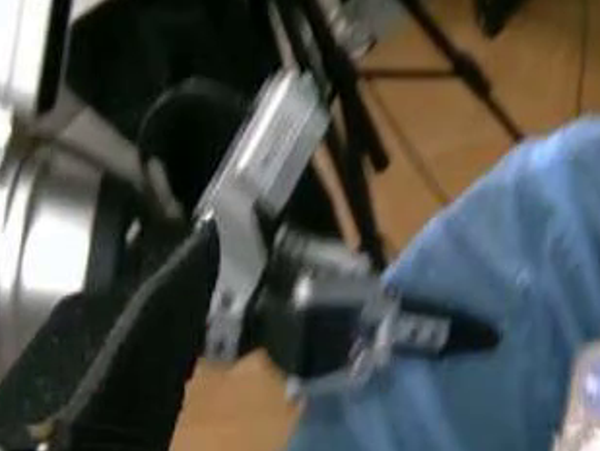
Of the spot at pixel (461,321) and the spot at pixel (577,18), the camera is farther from the spot at pixel (577,18).
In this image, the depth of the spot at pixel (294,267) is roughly 262 millimetres.
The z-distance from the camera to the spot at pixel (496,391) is 297 millimetres.
